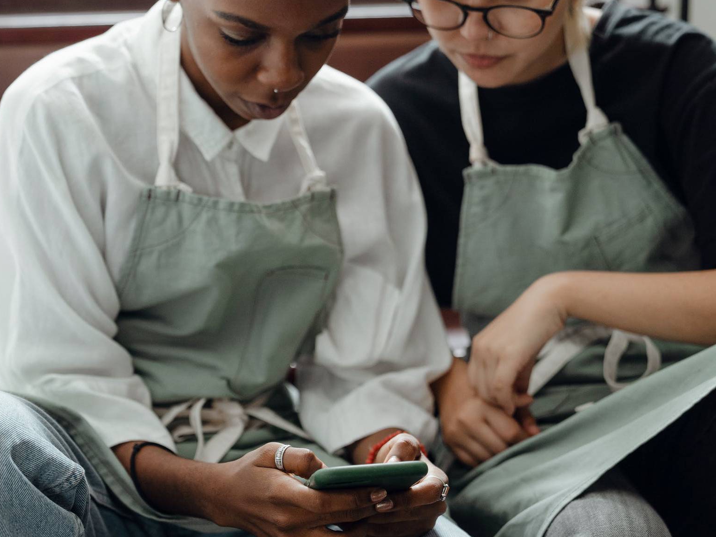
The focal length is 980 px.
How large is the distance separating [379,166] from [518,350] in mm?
279

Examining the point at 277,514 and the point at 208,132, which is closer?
the point at 277,514

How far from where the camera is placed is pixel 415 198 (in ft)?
4.04

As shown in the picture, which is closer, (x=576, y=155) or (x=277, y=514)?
(x=277, y=514)

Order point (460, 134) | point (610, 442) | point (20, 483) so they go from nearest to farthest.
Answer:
point (20, 483), point (610, 442), point (460, 134)

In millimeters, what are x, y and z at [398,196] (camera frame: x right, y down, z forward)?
(51, -90, 1229)

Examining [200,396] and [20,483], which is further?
[200,396]

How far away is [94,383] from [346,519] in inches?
12.5

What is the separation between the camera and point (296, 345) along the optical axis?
1162 mm

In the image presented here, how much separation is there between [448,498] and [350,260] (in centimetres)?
32

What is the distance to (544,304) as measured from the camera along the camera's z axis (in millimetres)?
1137

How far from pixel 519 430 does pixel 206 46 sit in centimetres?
57

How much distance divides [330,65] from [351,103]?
59 centimetres

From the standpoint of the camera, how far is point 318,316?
1.19m

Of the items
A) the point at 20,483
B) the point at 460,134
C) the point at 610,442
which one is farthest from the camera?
the point at 460,134

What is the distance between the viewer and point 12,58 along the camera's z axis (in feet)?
5.62

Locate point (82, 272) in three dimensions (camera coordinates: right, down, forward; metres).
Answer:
(-0.29, 0.00, 1.04)

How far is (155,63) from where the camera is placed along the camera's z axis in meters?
1.08

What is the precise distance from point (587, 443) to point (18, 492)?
601mm

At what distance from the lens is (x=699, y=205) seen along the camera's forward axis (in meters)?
1.17

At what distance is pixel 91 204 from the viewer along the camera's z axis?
3.43ft

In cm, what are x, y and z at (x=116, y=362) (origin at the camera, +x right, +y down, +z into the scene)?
(-26, 10, 105)

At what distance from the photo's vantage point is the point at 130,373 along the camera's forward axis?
3.54 ft
